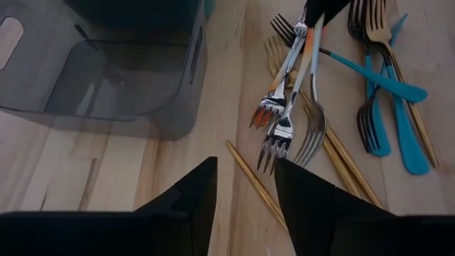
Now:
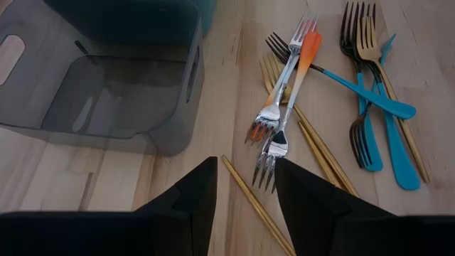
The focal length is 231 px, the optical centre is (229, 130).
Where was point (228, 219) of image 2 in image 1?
[233, 203]
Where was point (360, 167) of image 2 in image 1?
[367, 152]
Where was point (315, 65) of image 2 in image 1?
[322, 47]
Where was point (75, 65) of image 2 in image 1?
[76, 49]
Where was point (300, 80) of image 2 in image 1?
[306, 64]
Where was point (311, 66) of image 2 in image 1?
[317, 49]
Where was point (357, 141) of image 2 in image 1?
[365, 125]
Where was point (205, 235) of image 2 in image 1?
on the gripper
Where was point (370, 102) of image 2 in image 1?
[378, 86]
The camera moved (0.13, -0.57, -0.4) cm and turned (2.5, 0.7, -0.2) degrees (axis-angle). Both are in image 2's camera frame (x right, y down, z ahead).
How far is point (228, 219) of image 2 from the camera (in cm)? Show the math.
In image 1: (233, 203)
Lens distortion: small
Without the rotation = (233, 203) rotated by (-2.5, -0.7, 0.2) degrees = (230, 214)
Parallax in y = 214 - 219 = -5 px, too small to triangulate
Depth ~ 21.0 cm
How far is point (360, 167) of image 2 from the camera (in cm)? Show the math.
In image 1: (367, 152)
Lens distortion: small
Without the rotation = (367, 152) rotated by (-2.5, -0.7, 0.2) degrees = (364, 163)
Parallax in x = 364 - 360 = 4 px, too small to triangulate
Depth ~ 22.3 cm
